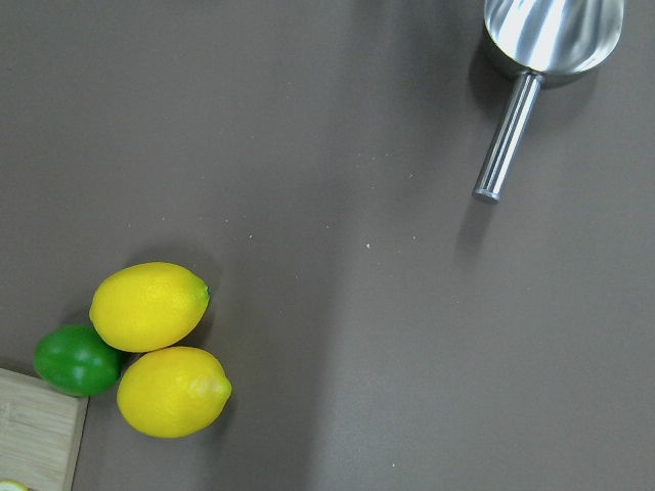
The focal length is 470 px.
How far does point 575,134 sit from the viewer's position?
14.38 inches

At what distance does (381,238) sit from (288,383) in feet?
0.46

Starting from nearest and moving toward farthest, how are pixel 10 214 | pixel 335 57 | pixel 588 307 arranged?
pixel 588 307 → pixel 335 57 → pixel 10 214

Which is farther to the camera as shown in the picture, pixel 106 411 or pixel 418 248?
pixel 106 411

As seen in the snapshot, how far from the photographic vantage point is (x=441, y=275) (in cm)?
37.4

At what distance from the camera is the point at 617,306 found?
359 millimetres

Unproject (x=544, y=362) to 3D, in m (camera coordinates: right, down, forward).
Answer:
(0.166, 0.091, 0.364)

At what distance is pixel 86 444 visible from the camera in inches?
15.97

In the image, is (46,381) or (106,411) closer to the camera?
(46,381)

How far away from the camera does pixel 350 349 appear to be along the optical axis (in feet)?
1.25

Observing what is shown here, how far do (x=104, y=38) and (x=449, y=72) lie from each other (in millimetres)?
297

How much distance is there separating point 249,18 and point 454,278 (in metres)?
0.28

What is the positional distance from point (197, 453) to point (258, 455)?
0.172 feet

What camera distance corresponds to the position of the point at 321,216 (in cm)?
38.6

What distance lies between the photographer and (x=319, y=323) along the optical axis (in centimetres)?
38.4

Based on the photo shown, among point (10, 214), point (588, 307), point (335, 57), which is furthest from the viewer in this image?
point (10, 214)

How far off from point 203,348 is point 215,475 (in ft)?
0.34

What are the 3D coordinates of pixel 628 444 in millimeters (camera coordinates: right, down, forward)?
(226, 151, 355)

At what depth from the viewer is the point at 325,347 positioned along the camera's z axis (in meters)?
0.38

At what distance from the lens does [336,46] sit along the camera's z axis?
1.276 feet

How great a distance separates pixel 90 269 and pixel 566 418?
40.6 centimetres

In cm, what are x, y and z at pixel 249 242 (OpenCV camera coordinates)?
(-6.6, -0.1, 39.3)
